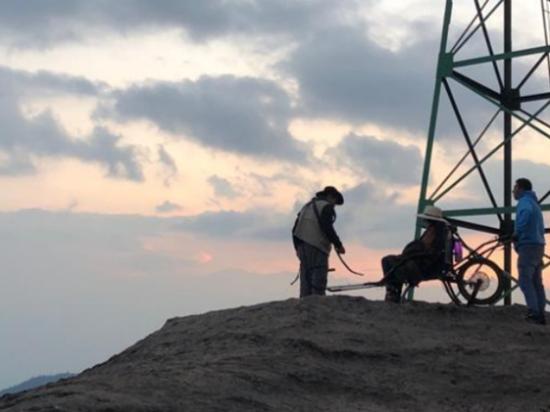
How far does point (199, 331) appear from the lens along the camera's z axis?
12093mm

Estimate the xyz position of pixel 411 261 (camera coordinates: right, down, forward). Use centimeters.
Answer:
(203, 83, 1380)

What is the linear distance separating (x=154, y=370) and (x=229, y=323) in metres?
2.53

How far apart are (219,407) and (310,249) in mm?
6018

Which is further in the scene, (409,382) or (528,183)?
(528,183)

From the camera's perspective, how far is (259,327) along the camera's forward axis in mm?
11733

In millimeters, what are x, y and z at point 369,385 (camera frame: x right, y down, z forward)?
(1054, 2013, 10356)

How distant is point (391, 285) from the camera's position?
14.1 meters

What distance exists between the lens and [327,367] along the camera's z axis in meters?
10.6

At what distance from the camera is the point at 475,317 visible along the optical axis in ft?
44.4

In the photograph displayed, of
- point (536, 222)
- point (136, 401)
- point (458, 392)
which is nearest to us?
point (136, 401)

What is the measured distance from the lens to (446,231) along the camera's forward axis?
45.1ft

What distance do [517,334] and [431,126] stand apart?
26.4ft

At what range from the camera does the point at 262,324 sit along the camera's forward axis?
11.9 m

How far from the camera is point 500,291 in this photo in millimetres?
14606

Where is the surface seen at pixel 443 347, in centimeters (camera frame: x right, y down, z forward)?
(213, 180, 1171)

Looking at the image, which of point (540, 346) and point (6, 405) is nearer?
point (6, 405)

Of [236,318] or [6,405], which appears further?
[236,318]

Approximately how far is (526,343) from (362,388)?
3.33 m

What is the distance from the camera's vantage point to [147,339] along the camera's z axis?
41.4ft

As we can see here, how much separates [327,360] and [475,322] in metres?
3.34

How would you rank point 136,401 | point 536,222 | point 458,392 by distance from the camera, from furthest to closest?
point 536,222
point 458,392
point 136,401

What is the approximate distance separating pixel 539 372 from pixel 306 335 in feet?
9.32
